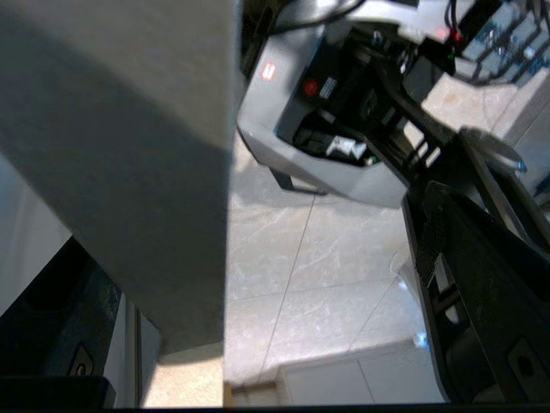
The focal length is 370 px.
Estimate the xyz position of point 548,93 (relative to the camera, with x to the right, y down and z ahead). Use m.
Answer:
(0.829, -0.342, 1.160)

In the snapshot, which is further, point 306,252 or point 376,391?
point 376,391

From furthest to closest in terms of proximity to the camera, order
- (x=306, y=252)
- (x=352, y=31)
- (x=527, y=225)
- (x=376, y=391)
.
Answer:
(x=376, y=391) → (x=306, y=252) → (x=352, y=31) → (x=527, y=225)

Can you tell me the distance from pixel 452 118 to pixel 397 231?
0.513 meters

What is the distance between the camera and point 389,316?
207.2 centimetres

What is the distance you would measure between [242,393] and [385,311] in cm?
118.8

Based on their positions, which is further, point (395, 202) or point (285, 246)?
point (285, 246)

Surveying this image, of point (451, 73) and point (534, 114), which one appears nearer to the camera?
point (451, 73)

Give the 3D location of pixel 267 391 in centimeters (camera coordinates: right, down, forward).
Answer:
(-5.2, 126.5, 250.8)

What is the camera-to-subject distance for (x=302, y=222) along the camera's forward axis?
1.343 m

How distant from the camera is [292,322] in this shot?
1911mm

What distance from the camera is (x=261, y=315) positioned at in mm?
1803

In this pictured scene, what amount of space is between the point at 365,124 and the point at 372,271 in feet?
3.368

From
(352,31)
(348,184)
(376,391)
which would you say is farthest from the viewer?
(376,391)

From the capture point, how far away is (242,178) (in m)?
1.127

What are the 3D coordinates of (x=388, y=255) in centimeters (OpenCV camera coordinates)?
(48.6, 21.0, 161.5)

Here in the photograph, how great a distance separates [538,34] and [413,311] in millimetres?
1675

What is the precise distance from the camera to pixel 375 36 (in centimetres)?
79.2

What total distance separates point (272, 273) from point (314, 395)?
1.109 m

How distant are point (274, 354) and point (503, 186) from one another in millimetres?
1914

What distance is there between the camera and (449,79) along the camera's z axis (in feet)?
3.416

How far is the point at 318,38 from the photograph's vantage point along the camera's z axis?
0.641 m

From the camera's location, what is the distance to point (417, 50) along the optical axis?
83.8 centimetres
